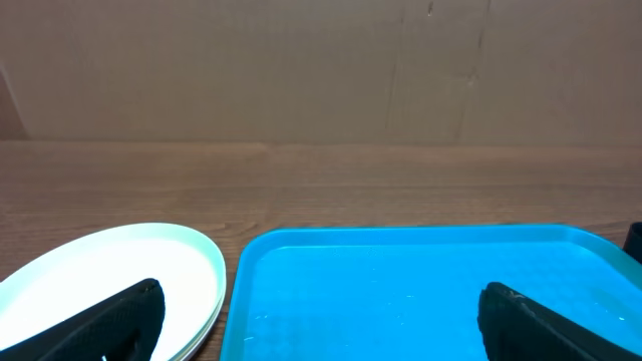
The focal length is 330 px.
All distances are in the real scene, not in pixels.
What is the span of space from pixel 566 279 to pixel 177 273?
0.391 meters

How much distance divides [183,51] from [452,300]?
518 millimetres

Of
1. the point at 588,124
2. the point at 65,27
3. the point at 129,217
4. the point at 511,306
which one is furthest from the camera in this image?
the point at 588,124

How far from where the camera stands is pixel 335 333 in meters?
0.268

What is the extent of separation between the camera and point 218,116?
575 mm

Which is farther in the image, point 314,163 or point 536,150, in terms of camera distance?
point 536,150

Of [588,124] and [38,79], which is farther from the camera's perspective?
[588,124]

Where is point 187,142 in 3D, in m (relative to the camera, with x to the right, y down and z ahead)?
(-0.244, -0.069, 0.585)

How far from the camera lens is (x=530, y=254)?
0.361 m

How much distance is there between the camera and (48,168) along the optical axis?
0.482 metres

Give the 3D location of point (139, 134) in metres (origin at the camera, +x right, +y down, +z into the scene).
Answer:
(-0.327, -0.083, 0.579)

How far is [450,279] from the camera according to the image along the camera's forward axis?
32.5cm

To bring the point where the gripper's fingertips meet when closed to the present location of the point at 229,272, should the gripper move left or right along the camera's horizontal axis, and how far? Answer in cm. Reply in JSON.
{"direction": "left", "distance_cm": 9.2}

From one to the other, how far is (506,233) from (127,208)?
18.18 inches

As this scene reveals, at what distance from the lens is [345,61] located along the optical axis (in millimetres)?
547

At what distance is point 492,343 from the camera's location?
0.293ft

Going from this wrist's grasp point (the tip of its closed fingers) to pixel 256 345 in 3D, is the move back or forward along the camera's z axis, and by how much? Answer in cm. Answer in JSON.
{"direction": "forward", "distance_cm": 16.1}

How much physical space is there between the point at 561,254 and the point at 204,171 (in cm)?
47.9

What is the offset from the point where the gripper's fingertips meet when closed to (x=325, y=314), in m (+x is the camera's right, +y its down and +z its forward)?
(0.004, 0.082, 0.189)

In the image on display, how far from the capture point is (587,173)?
547 millimetres

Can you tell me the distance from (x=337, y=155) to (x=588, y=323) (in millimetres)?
386

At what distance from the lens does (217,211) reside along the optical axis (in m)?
0.411

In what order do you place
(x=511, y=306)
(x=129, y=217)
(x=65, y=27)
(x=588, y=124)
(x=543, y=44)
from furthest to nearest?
(x=588, y=124)
(x=543, y=44)
(x=65, y=27)
(x=129, y=217)
(x=511, y=306)

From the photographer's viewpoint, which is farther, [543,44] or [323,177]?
[543,44]

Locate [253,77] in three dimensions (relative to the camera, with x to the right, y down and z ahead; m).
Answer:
(-0.117, -0.175, 0.548)

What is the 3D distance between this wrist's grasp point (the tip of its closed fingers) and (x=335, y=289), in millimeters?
225

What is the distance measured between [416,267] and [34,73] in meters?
0.643
